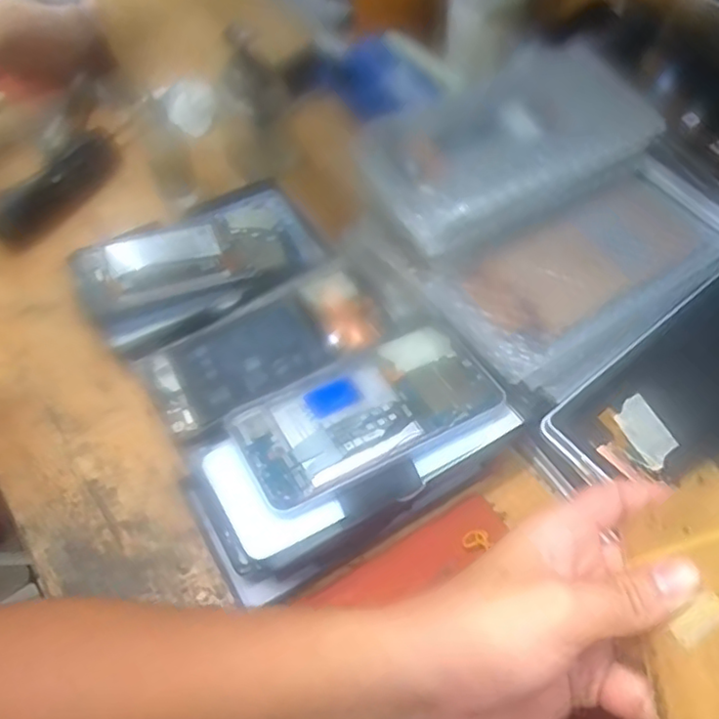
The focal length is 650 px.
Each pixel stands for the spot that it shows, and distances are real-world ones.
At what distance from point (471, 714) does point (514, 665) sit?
3.1 cm

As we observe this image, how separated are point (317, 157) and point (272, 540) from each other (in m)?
0.357

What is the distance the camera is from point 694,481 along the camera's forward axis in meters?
0.280

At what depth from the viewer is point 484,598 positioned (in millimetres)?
253

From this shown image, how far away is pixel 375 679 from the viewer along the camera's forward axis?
256 mm

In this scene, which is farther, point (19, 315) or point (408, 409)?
point (19, 315)

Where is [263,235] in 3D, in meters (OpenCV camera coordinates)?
(-0.073, -0.093, 0.493)

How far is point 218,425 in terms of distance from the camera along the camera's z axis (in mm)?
393

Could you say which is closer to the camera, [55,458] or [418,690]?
[418,690]

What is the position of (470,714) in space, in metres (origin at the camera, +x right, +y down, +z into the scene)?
(0.043, 0.137, 0.252)

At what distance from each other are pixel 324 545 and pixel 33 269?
12.79 inches

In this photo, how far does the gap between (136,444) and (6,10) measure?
37.7 centimetres

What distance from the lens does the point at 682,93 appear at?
42.3cm

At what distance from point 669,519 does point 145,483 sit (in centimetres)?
29.6

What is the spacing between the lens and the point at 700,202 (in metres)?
0.406

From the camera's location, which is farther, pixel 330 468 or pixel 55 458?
pixel 55 458

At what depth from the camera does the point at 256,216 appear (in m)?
0.504

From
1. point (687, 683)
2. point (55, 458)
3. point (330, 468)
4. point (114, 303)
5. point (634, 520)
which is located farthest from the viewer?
point (114, 303)

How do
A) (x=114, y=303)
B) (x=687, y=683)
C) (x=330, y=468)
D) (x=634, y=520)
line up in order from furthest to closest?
1. (x=114, y=303)
2. (x=330, y=468)
3. (x=634, y=520)
4. (x=687, y=683)

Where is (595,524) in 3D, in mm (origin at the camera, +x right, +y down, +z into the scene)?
(105, 73, 290)

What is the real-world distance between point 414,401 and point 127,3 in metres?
0.514

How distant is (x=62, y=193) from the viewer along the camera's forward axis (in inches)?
21.91

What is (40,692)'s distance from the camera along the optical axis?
0.271m
